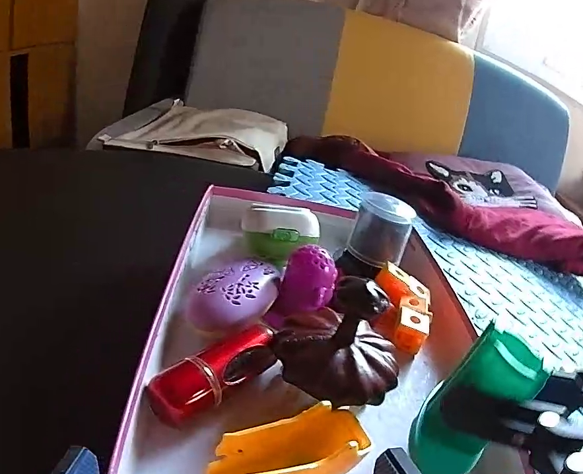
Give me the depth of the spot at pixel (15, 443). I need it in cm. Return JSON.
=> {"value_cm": 15.1}
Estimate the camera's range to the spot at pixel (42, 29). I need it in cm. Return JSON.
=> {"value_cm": 96.5}
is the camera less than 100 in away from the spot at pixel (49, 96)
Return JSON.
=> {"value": true}
